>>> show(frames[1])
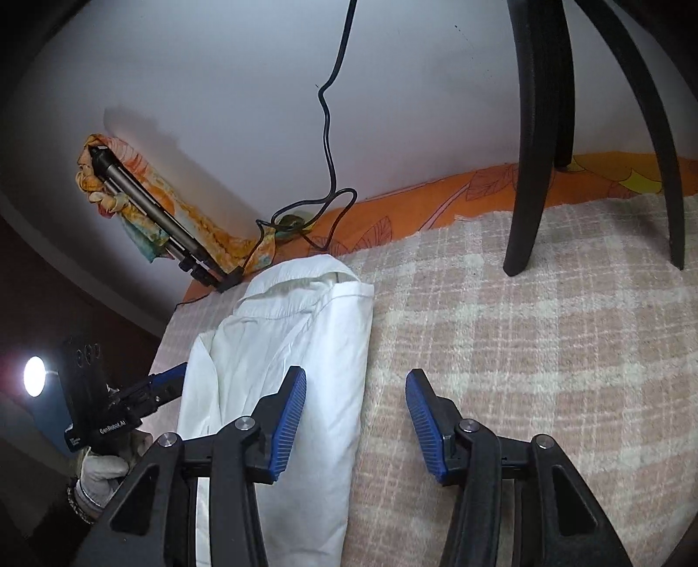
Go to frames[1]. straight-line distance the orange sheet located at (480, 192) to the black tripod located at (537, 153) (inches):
4.2
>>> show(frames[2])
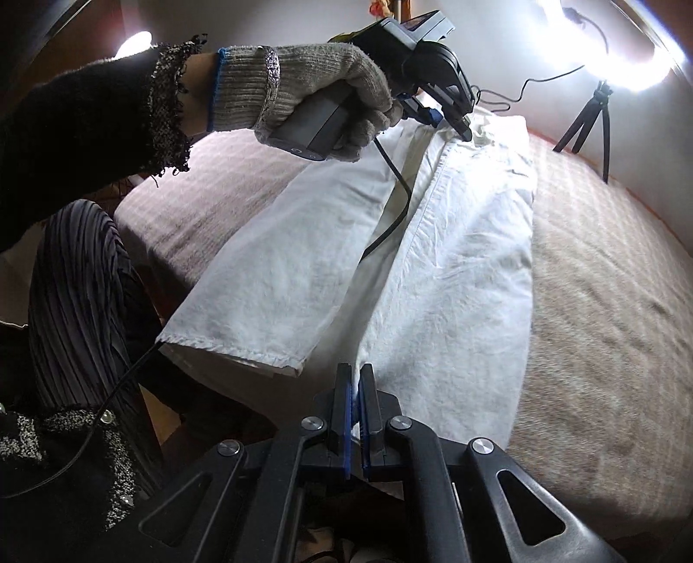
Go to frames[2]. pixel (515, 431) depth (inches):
4.6
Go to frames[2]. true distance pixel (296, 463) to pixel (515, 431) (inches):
5.0
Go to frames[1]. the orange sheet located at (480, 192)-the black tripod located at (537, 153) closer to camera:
black tripod
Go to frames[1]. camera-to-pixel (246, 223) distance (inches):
13.3
